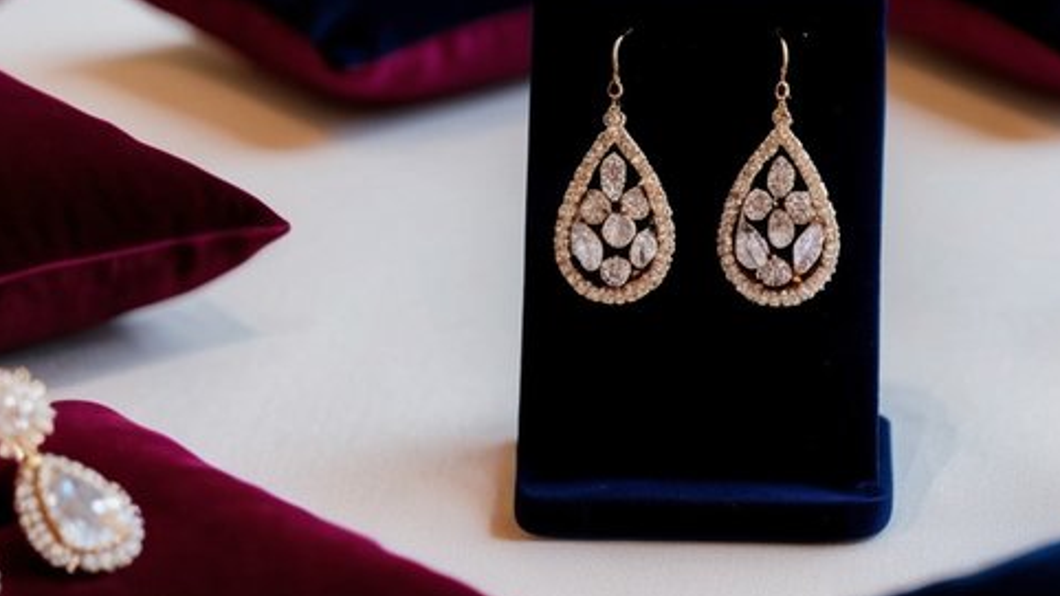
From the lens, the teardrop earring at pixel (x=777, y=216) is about 27.6 in away.
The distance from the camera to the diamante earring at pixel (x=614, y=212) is 27.7 in.
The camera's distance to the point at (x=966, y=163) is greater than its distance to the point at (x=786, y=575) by 6.2 in.
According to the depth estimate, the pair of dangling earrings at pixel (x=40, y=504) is 24.6 in from the camera.
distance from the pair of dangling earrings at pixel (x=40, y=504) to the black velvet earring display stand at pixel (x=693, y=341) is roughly 4.6 in
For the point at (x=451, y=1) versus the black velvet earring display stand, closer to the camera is the black velvet earring display stand.
